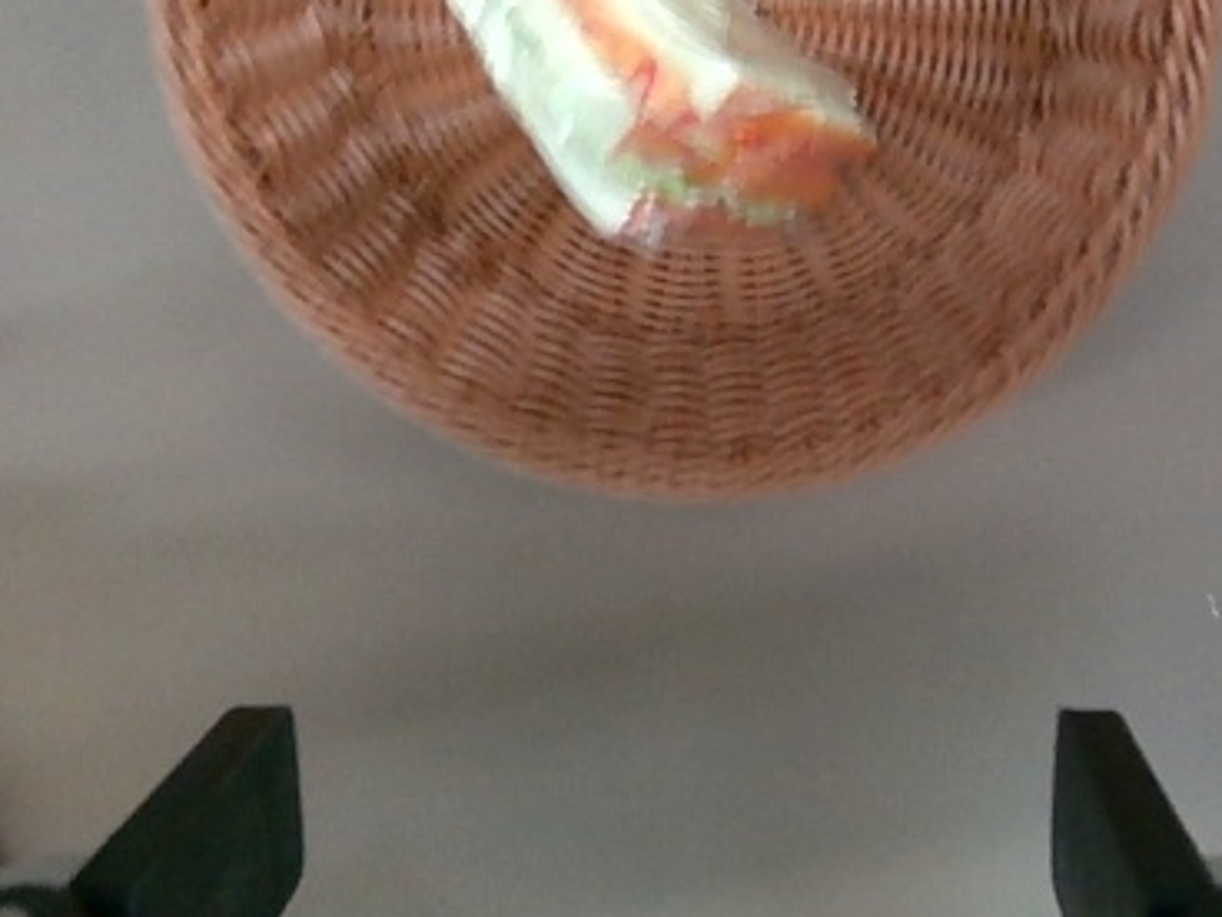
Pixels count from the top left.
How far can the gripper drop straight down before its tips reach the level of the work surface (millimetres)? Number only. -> 277
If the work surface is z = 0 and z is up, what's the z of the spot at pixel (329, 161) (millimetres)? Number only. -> 30
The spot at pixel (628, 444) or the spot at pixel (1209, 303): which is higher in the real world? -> spot at pixel (628, 444)
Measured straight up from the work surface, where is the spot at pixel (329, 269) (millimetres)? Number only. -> 49
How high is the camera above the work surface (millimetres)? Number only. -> 412
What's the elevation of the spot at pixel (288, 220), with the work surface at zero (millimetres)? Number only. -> 50
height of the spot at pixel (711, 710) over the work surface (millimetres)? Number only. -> 0
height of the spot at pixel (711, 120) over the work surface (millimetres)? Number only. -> 122
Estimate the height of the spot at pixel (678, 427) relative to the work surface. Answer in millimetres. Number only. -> 45
